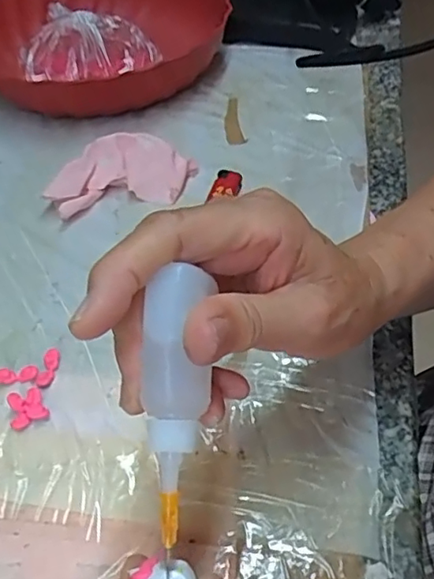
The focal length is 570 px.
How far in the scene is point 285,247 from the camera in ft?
0.670

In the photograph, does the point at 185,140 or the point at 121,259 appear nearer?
the point at 121,259

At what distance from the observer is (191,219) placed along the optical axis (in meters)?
0.190

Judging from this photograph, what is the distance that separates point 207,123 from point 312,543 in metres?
0.358

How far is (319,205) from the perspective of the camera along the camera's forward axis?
42.7 cm

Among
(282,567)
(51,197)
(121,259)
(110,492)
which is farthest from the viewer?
(51,197)

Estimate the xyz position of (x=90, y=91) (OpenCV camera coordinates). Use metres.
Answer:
(-0.102, -0.160, 0.478)

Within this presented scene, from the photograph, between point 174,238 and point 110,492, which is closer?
point 174,238

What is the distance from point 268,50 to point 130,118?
187 millimetres

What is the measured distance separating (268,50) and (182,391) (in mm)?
506

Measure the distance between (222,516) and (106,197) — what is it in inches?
10.27

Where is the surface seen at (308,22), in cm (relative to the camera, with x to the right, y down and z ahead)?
(9.4, -27.2, 60.0)

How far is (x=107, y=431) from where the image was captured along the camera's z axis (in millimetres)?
303

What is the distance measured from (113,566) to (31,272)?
0.206 meters

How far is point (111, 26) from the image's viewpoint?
518 mm

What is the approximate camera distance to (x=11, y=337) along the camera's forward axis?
0.353 meters

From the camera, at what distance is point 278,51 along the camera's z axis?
1.986 feet

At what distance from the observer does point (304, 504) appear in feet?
0.895

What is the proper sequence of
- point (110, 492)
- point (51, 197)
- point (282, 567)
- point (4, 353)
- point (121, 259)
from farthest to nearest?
point (51, 197) > point (4, 353) > point (110, 492) > point (282, 567) > point (121, 259)

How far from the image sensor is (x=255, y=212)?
0.199 m

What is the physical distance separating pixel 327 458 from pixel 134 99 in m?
0.353

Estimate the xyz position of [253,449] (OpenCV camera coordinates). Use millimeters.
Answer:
(19, 83, 292)

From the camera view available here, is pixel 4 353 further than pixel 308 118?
No
